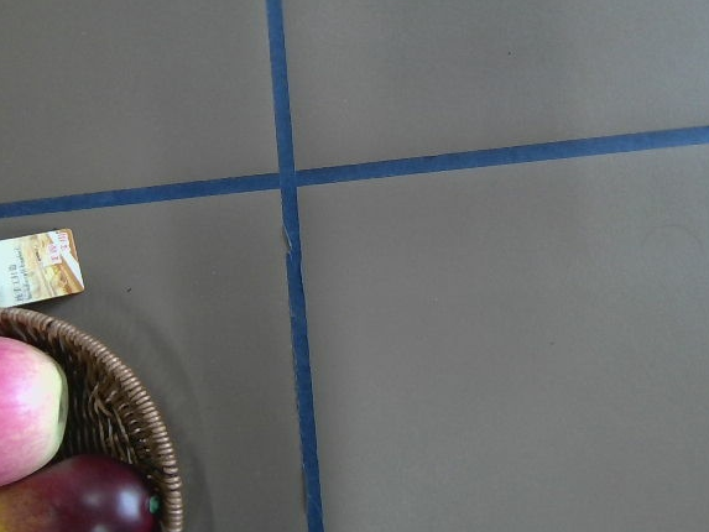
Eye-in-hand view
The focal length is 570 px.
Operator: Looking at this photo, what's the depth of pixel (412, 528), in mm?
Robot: Maybe 348 mm.
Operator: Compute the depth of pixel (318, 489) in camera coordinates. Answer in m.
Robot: Around 0.355 m.
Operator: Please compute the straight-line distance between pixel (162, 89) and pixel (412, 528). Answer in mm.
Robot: Somewhere around 316 mm.
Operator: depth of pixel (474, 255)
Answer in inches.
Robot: 13.5 in from the camera.
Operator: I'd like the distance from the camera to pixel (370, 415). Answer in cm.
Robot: Its depth is about 35.1 cm.
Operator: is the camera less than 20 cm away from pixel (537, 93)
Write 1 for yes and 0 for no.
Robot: 0
